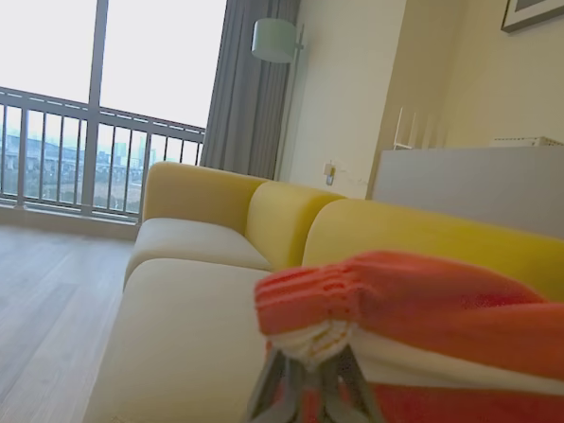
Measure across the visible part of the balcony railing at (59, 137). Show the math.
True span ≈ 70.5 cm
Endpoints: (46, 205), (67, 100)
Apparent span = √((67 - 46)² + (205 - 100)²) = 107 px
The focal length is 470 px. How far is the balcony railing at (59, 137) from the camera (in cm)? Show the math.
Depth = focal length × true span / apparent span = 470 × 70.5 / 107 = 309.7 cm
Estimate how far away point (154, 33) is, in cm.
308.1
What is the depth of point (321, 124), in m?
2.474
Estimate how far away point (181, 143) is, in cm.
325.3
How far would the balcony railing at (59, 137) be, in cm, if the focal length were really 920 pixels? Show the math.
Depth = focal length × true span / apparent span = 920 × 70.5 / 107 = 606.2 cm
